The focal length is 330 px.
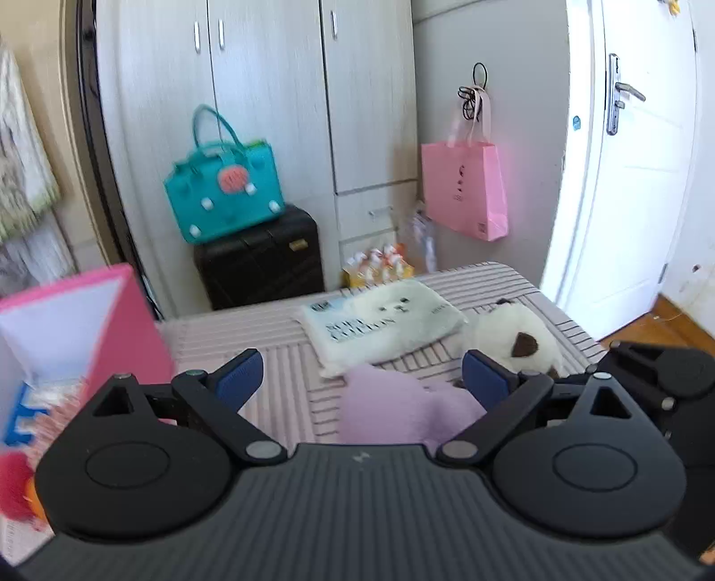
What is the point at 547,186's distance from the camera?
27.02 inches

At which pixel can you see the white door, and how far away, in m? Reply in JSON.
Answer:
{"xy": [626, 179], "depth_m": 0.696}

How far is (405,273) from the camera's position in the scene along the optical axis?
1236 mm

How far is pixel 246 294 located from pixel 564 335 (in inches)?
31.09

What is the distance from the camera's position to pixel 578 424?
6.0cm

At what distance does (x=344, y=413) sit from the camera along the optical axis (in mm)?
206

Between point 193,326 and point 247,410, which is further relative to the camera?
point 193,326

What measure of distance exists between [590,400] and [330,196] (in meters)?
1.107

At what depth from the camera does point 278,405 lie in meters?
0.243

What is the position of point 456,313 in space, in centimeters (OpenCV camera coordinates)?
(9.1, 3.5, 30.5)

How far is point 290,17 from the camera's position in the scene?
0.764m

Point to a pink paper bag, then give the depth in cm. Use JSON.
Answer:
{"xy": [465, 188], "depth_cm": 88.5}

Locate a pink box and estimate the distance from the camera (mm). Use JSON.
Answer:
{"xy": [121, 326], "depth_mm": 175}

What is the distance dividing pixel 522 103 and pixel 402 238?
28.14 inches

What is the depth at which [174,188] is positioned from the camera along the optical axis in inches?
27.91

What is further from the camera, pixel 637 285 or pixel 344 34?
pixel 637 285

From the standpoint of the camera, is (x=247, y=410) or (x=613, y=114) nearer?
(x=247, y=410)

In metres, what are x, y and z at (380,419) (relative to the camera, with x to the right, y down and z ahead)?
(0.013, 0.090, 0.195)

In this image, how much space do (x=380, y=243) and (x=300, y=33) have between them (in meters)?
0.829

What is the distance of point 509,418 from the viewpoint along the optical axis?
0.071 metres
